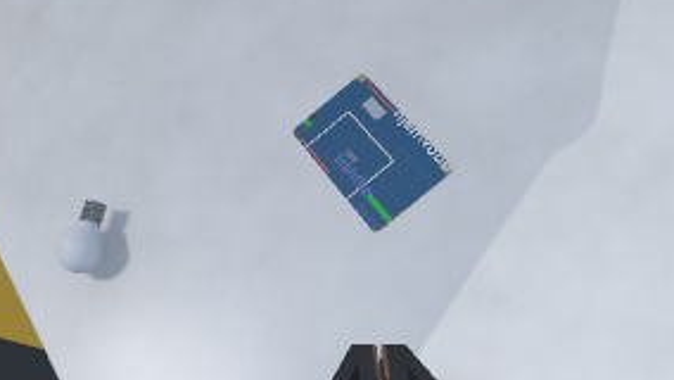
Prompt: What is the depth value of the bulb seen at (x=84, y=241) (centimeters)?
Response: 39.3 cm

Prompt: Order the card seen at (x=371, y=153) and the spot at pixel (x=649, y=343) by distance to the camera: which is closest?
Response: the spot at pixel (x=649, y=343)

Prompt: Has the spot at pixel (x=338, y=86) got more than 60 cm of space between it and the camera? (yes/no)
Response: no

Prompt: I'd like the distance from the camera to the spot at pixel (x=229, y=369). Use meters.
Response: 0.357 m

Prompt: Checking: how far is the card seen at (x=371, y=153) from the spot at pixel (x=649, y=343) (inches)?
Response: 6.6 in

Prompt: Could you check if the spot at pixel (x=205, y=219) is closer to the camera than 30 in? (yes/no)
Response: yes

